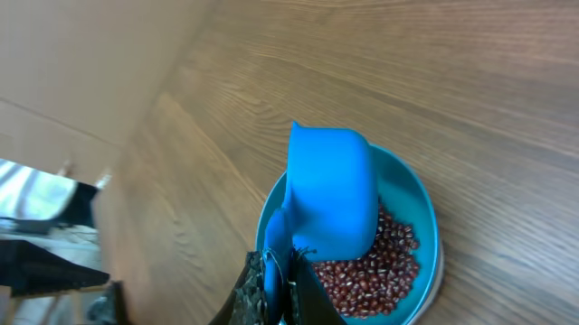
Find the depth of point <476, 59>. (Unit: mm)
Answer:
Close to 322mm.
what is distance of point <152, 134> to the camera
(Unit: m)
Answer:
The camera is 0.826m from point <152, 134>.
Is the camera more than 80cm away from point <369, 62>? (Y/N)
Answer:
N
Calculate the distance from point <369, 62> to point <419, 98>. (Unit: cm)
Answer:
My estimate is 10.4cm.
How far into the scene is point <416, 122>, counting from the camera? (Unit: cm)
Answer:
Its depth is about 33.9cm.
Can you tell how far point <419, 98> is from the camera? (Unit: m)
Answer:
0.348m.
